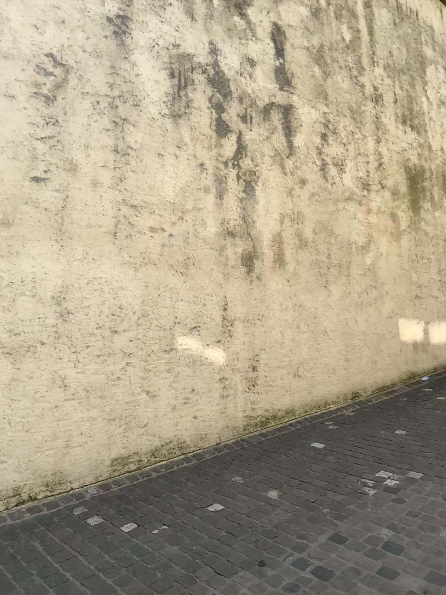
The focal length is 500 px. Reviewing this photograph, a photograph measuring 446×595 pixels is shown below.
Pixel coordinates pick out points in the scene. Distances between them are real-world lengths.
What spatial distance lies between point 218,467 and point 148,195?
2255 mm

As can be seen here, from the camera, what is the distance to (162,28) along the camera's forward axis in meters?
4.41

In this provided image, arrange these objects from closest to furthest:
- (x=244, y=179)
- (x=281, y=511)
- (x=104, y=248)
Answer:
(x=281, y=511)
(x=104, y=248)
(x=244, y=179)

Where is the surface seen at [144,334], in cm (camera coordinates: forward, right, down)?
(398, -64, 31)

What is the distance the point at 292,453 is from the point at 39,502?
196 cm

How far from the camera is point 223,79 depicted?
4.83m

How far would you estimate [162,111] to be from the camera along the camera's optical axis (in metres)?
4.29

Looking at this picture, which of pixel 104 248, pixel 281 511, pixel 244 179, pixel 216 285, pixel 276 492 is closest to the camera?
pixel 281 511

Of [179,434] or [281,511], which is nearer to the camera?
[281,511]

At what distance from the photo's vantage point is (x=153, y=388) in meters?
4.00

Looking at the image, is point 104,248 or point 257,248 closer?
point 104,248

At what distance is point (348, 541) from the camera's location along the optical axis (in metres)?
2.73

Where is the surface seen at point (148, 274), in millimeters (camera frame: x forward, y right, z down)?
(4066, -617, -176)

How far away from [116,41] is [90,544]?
12.2 ft

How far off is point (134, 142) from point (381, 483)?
10.5 ft

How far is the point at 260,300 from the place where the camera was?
483 cm

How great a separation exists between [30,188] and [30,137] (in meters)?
0.38

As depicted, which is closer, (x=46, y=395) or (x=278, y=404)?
(x=46, y=395)

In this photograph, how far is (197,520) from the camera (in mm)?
3020

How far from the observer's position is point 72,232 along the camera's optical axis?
3.67m

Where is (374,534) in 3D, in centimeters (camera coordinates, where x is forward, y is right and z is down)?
(280, 85, 135)

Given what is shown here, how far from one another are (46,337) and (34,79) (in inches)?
73.8

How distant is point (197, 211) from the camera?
4.44 metres
